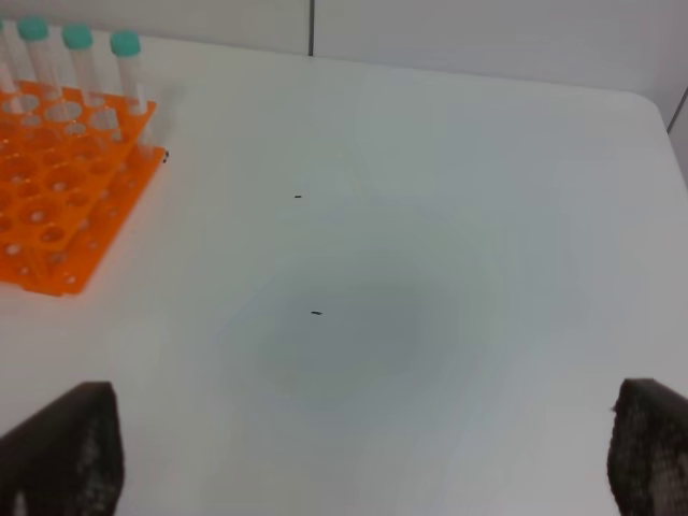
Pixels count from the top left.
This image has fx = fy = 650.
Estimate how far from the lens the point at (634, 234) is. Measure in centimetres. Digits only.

55.4

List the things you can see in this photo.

orange rack, capped clear tubes, white table, dark gripper tips

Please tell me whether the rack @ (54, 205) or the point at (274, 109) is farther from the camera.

point at (274, 109)

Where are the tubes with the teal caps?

They are standing in the orange rack.

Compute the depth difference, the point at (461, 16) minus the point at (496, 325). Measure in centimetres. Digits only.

19.1

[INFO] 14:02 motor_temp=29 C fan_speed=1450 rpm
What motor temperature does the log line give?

29 C

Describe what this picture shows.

A mostly bare white surface is seen from above, with an orange rack of clear tubes at the left and blurry dark gripper tips at the lower corners.

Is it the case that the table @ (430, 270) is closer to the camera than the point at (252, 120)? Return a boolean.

true

